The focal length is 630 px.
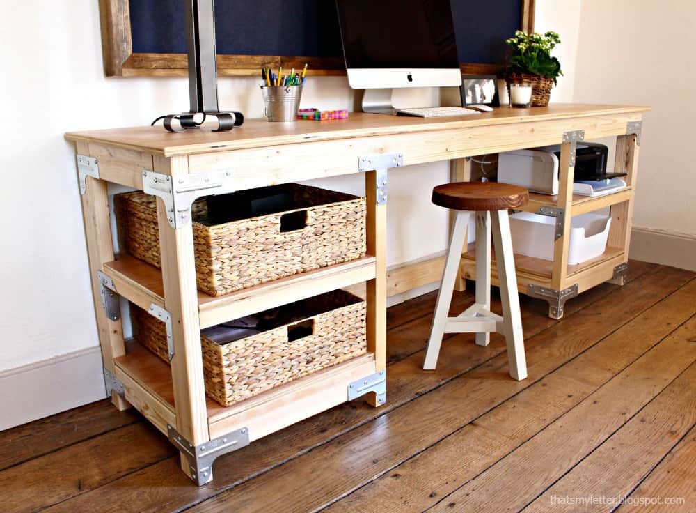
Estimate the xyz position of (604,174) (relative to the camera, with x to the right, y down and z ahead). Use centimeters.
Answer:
(115, -37, 281)

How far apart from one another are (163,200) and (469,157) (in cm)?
182

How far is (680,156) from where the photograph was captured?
3.21 m

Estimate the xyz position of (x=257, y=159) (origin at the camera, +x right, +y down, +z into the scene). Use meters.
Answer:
(-0.21, -0.22, 1.45)

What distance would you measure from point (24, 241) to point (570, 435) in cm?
160

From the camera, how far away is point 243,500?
58.2 inches

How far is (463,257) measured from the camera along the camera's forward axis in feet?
9.41

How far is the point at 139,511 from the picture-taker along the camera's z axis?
1439 mm

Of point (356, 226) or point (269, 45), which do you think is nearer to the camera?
point (356, 226)

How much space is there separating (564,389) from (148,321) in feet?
4.27

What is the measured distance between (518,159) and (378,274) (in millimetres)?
1269

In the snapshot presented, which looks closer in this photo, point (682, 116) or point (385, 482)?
point (385, 482)

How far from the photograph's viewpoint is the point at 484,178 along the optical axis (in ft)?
9.65

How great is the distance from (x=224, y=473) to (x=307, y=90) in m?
1.32

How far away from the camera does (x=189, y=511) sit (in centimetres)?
144

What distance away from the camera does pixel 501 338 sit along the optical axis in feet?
7.78

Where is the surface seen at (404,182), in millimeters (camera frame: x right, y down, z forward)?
(239, -310, 2643)

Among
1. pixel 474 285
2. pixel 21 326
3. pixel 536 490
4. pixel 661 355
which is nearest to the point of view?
pixel 536 490

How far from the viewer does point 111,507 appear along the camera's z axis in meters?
1.46

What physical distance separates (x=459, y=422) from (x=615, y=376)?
628mm

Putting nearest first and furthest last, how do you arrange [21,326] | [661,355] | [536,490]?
[536,490] < [21,326] < [661,355]

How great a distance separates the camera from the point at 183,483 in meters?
1.54

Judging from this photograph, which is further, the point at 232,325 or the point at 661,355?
the point at 661,355
